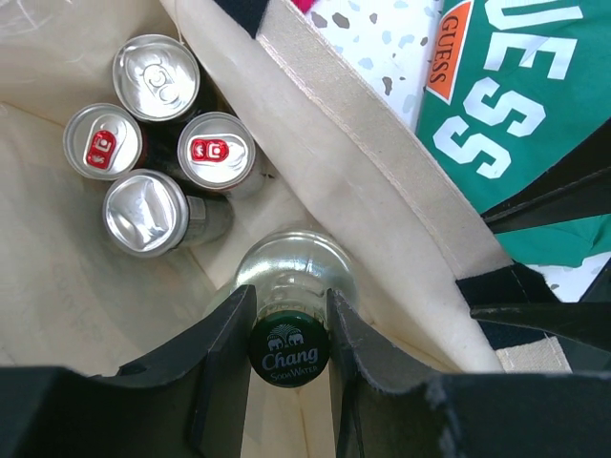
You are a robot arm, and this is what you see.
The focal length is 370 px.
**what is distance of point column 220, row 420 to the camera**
7.6 centimeters

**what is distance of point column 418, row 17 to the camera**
38.5 centimeters

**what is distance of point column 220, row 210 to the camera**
31.7 centimeters

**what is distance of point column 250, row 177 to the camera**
26.4 centimeters

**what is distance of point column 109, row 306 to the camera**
22.9 centimeters

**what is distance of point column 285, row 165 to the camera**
21.2 centimeters

